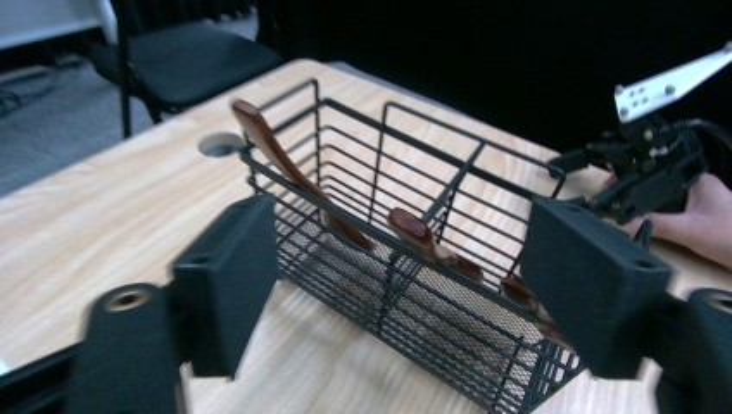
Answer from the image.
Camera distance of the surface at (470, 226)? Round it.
0.37 m
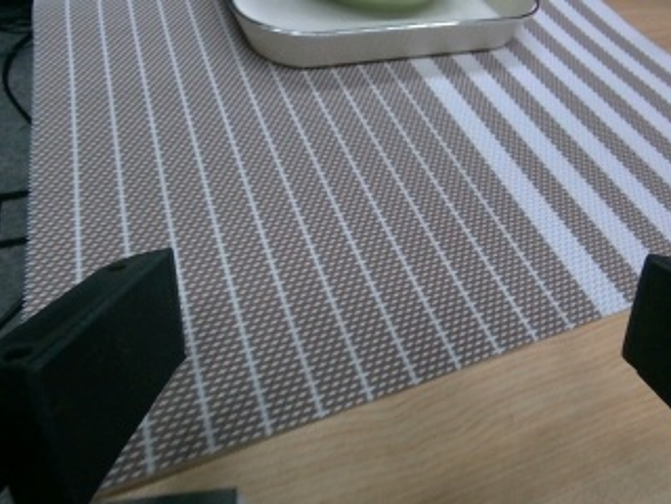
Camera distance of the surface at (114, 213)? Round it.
0.14 m
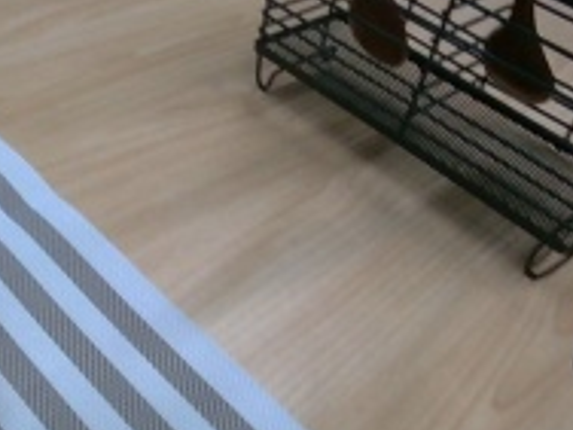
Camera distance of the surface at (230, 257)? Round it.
0.30 m
